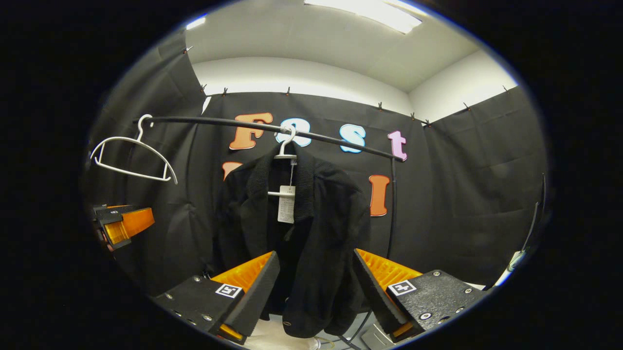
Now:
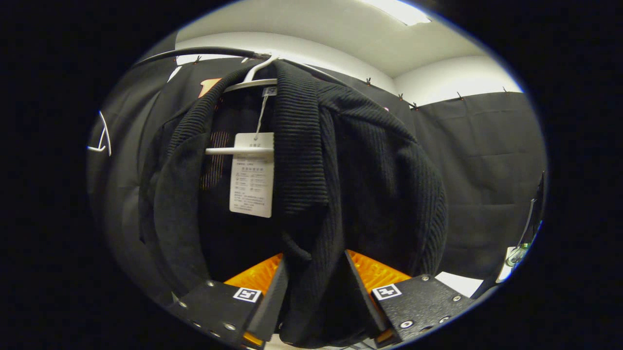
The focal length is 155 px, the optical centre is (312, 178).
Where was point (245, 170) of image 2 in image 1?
[285, 203]
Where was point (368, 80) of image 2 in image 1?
[379, 105]
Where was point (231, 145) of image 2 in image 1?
[278, 191]
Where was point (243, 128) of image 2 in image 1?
[282, 181]
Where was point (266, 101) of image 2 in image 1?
[293, 168]
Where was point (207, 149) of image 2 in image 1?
[268, 193]
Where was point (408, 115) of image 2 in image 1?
[420, 135]
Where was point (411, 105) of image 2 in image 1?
[423, 122]
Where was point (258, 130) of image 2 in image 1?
[290, 184]
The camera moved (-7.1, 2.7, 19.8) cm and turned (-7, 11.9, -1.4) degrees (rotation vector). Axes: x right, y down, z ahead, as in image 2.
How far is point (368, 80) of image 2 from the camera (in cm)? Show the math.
In image 1: (379, 105)
Lens distortion: too large to triangulate
Depth by eye ≈ 96.7 cm
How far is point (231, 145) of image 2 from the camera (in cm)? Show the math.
In image 1: (278, 191)
Lens distortion: too large to triangulate
Depth by eye ≈ 14.8 cm
